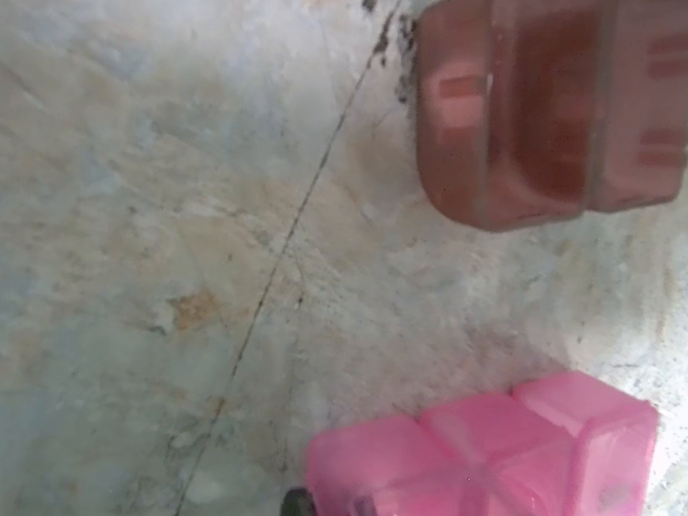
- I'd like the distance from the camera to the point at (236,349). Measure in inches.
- It's about 3.5 inches away.
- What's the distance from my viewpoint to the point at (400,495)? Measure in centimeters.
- 9.0 centimeters from the camera.
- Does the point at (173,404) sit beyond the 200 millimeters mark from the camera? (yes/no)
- No
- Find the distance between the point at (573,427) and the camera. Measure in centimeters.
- About 11.5 centimeters from the camera.
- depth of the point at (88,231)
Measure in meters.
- Looks like 0.074 meters.
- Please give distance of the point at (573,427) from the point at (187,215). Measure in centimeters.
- The distance is about 10.0 centimeters.
